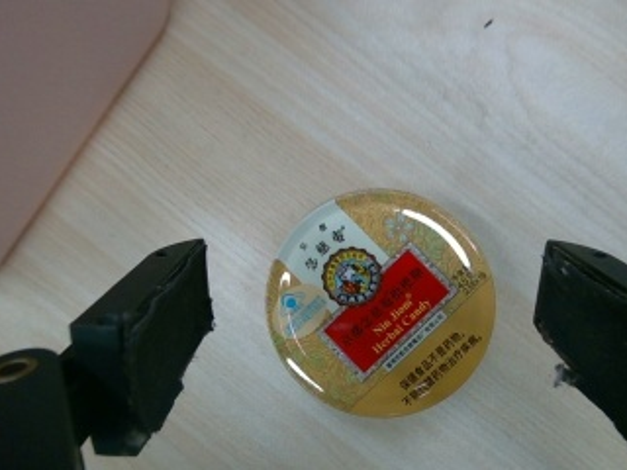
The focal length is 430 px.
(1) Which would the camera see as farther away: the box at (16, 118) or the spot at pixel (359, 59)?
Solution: the spot at pixel (359, 59)
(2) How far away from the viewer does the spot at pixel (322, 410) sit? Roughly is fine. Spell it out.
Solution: fifteen centimetres
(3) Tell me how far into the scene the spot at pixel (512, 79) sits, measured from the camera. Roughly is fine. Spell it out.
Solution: fourteen centimetres
